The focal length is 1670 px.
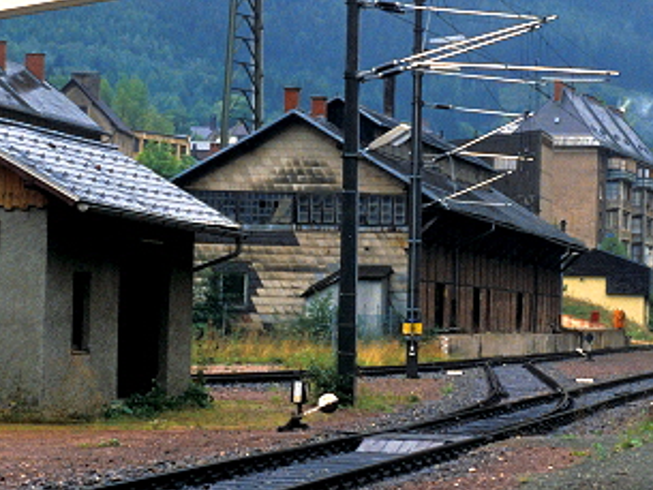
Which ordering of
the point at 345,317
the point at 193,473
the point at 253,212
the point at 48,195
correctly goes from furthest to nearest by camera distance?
the point at 253,212, the point at 345,317, the point at 48,195, the point at 193,473

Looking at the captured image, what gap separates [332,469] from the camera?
1788 centimetres

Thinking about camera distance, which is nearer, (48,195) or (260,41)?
(48,195)

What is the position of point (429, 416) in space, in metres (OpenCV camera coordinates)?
(1.67, 2.77, 27.13)

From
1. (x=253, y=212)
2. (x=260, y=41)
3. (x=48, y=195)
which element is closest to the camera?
(x=48, y=195)

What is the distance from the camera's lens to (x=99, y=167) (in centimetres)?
2665

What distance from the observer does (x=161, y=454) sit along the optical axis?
19995 mm

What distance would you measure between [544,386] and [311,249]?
66.8 feet

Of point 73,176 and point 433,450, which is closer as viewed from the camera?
point 433,450

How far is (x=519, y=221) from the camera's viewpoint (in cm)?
6987

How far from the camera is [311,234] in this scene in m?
57.4

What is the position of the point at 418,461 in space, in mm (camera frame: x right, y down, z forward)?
(1032, 2415, 18747)

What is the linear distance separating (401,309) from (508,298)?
1403 cm

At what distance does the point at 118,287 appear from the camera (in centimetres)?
2638

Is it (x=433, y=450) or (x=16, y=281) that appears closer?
(x=433, y=450)

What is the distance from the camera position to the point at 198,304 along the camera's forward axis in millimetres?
54134

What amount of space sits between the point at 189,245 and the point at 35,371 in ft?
17.1

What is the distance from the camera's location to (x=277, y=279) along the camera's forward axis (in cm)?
5761

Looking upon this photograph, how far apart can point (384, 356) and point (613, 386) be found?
8.28 metres

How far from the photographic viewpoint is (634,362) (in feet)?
186

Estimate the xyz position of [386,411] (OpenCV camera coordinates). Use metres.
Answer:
(1.01, 2.79, 28.10)

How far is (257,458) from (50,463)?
2.31m

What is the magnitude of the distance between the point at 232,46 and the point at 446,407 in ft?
143
